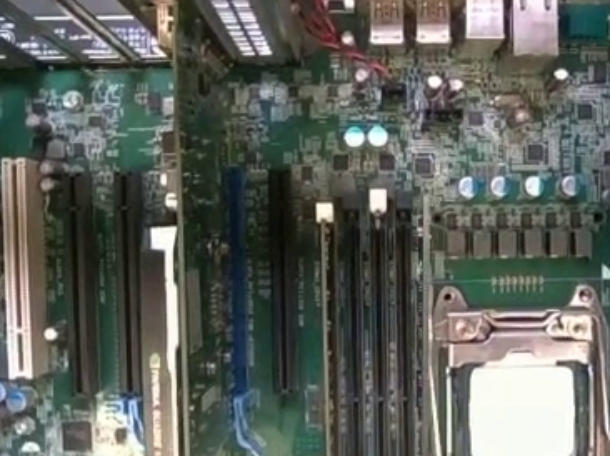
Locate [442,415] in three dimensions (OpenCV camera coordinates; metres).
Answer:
(0.056, 0.076, 0.259)

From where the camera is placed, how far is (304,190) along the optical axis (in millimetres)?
271

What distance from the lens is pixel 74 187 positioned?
0.269 metres

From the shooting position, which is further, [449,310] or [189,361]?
[449,310]

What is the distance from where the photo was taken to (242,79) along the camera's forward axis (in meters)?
0.276

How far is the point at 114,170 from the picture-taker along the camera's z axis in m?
0.277

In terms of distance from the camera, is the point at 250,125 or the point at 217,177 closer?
the point at 217,177

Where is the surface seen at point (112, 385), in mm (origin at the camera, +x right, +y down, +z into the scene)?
(-79, 65, 273)

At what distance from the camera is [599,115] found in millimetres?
263

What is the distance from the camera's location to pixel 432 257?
0.871ft

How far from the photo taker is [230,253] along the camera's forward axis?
0.257m

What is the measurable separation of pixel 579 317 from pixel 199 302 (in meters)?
0.152

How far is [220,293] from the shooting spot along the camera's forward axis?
0.794ft

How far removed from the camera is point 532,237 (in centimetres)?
25.6

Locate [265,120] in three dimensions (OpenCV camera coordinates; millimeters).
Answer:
(-15, -43, 274)

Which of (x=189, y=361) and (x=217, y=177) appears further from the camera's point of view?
(x=217, y=177)

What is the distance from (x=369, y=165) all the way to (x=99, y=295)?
0.122m

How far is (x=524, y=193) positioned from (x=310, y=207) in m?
0.087

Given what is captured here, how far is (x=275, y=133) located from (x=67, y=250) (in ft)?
0.312

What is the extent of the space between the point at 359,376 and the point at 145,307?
0.322 ft

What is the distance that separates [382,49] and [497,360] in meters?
0.133

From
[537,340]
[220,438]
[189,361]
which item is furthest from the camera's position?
[537,340]

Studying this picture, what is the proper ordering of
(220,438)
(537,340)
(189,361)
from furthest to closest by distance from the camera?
(537,340), (220,438), (189,361)
